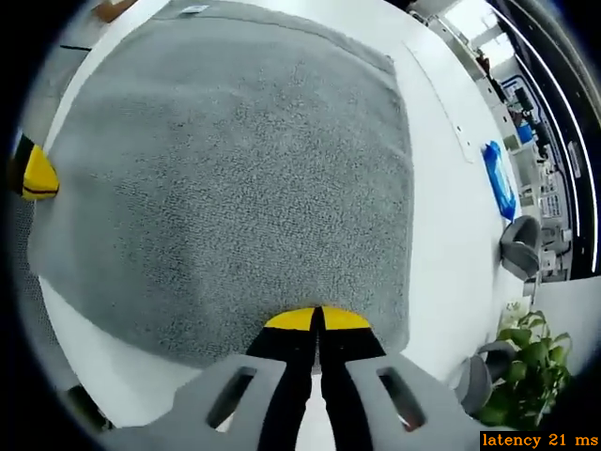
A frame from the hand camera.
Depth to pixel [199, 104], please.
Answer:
0.11 metres
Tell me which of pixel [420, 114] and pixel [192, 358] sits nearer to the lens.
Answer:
pixel [192, 358]
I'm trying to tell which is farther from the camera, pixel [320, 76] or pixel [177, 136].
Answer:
pixel [320, 76]
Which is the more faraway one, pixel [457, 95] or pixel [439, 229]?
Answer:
pixel [457, 95]
